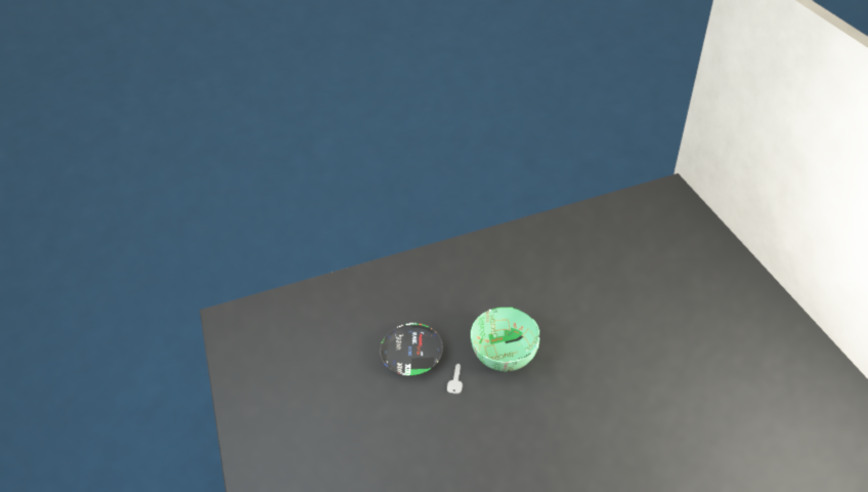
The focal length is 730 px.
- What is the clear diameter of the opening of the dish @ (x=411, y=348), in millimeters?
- 100 mm
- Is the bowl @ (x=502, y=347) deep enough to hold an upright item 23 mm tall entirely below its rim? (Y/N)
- Y
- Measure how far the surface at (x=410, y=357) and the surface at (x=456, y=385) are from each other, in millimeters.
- 93 mm
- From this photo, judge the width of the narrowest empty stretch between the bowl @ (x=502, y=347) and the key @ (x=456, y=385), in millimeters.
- 34 mm
